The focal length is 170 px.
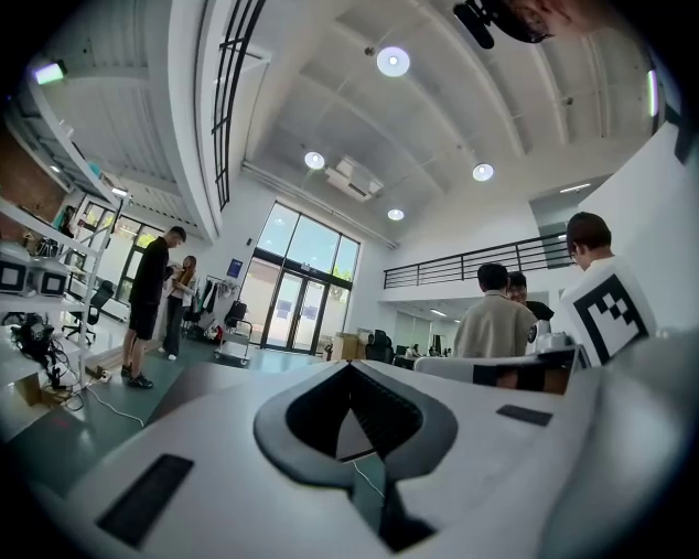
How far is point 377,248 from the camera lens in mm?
6572

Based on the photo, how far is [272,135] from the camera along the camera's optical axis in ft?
11.961

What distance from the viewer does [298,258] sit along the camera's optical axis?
503.4cm

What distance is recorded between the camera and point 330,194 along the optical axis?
5335 millimetres

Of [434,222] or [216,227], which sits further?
[434,222]

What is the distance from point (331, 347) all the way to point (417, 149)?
6333mm

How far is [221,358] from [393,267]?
5.938m

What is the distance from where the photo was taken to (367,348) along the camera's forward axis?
2.049m

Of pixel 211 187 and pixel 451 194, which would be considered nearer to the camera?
pixel 211 187

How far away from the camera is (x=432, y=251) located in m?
5.026

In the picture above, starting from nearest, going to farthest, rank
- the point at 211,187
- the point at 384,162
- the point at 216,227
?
the point at 211,187
the point at 216,227
the point at 384,162

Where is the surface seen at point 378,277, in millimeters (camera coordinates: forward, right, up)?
(6372, 1133, 85)

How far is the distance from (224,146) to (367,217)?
16.549 feet

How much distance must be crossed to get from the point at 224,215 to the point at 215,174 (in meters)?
1.474

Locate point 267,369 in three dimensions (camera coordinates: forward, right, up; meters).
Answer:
(2.730, -1.555, -1.719)

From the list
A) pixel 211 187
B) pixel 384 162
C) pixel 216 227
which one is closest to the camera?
pixel 211 187

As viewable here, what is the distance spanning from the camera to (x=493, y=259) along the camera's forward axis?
3.465 metres

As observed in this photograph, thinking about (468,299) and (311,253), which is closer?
(468,299)

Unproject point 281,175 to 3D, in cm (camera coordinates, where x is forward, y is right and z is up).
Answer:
(451.0, -212.0, 326.3)

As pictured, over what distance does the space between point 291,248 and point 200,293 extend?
2.825 m

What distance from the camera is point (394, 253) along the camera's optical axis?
6.487m

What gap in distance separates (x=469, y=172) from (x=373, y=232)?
379.5 centimetres

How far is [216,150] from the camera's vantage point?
1957 mm
